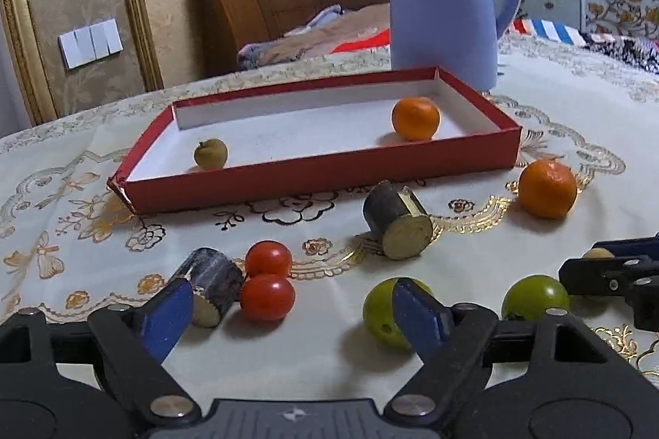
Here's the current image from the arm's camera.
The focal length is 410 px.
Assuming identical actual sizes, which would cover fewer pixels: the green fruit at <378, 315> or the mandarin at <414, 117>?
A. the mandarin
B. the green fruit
A
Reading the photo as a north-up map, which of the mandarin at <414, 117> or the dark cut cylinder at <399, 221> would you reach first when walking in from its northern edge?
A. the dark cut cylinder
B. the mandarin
B
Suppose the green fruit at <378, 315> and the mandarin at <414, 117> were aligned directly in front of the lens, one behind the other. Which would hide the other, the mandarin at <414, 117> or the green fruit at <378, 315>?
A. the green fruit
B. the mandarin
A
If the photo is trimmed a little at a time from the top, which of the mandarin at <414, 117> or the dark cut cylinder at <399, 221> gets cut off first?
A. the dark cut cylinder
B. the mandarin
B
